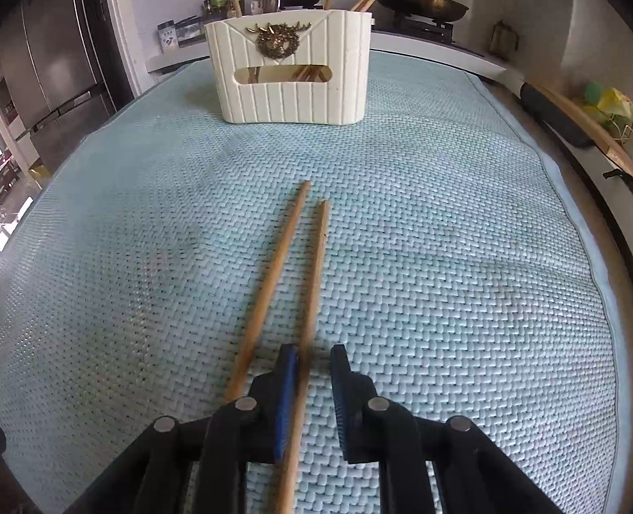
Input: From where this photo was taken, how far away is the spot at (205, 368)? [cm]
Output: Maybe 11.9 cm.
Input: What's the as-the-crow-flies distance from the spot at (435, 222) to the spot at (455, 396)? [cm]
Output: The distance is about 11.8 cm.
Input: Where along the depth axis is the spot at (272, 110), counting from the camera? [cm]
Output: Roughly 25.0 cm.
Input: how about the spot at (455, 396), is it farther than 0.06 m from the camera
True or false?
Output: true
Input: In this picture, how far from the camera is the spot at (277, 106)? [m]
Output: The depth is 0.245 m.
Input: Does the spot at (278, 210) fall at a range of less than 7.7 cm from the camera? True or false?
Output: false
